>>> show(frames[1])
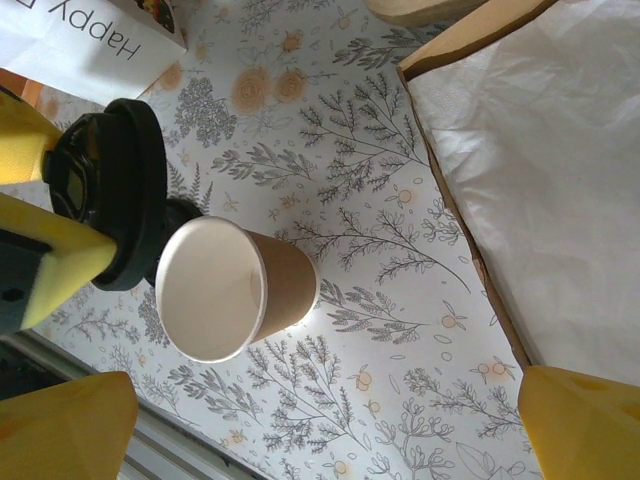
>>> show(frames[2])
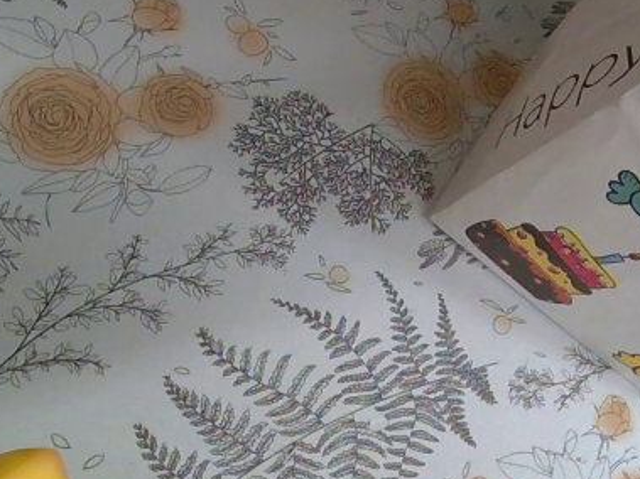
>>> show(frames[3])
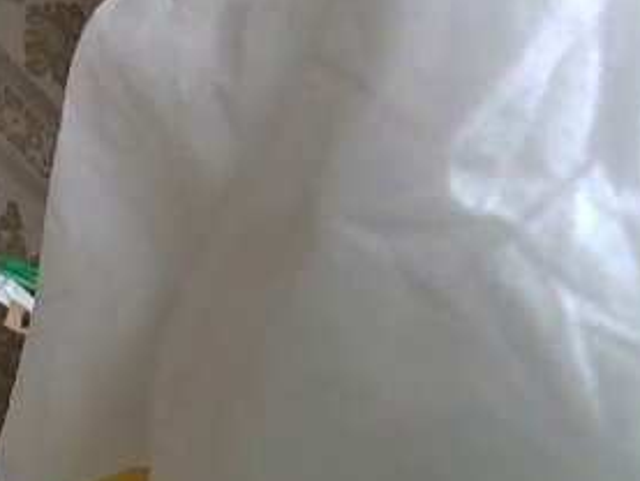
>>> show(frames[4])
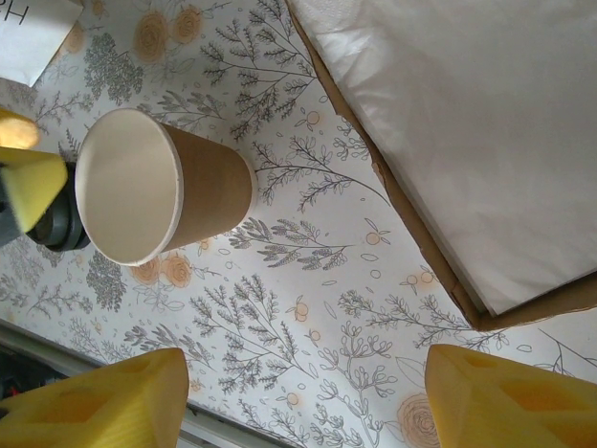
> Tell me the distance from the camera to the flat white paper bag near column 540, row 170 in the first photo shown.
~20.9 cm
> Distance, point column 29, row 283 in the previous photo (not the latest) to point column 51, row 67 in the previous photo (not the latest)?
~24.9 cm
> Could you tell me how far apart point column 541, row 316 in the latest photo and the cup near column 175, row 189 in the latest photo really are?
~17.6 cm
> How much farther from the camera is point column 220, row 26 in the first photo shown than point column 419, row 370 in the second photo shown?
10.9 cm
